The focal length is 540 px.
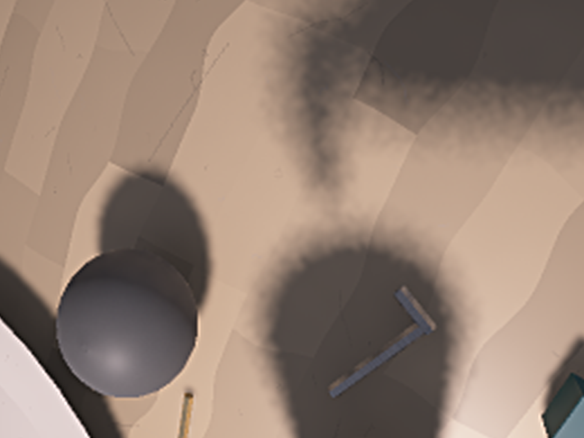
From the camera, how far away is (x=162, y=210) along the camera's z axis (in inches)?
8.88

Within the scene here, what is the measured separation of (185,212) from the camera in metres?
0.22

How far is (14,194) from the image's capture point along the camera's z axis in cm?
24.9

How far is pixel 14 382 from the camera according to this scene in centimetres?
25.5

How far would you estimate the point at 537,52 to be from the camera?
176 mm

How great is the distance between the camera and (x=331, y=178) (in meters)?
0.20

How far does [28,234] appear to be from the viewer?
0.25 meters
